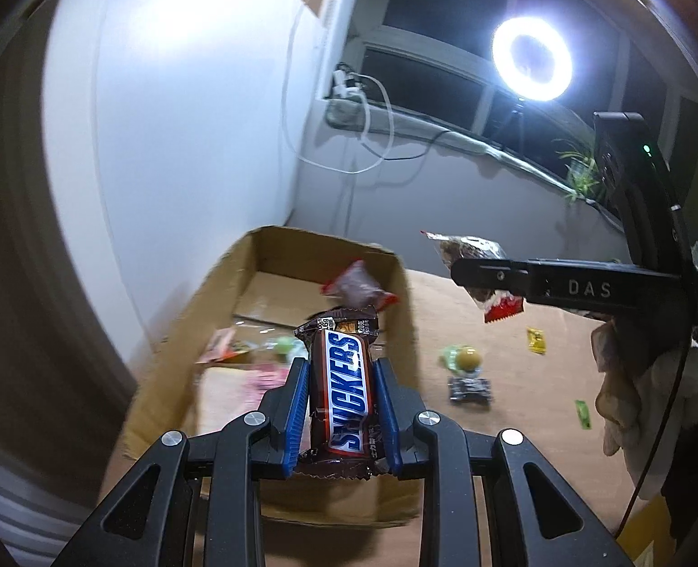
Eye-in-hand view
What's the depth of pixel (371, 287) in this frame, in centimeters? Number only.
26.3

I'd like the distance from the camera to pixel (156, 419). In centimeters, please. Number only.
12.9

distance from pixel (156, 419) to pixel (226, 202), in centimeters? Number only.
26.5

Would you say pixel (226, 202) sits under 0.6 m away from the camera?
Yes.

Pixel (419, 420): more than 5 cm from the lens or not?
Yes.

